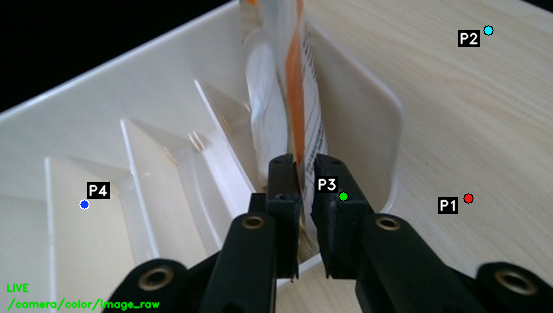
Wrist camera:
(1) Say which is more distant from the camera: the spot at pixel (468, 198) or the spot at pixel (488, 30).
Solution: The spot at pixel (488, 30).
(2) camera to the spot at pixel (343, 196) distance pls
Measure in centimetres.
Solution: 7.5 cm.
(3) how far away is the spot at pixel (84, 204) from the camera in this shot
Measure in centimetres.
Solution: 18.4 cm.
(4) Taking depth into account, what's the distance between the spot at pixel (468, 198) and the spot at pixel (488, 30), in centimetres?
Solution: 16.3 cm.
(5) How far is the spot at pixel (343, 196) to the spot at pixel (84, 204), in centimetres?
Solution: 18.1 cm.
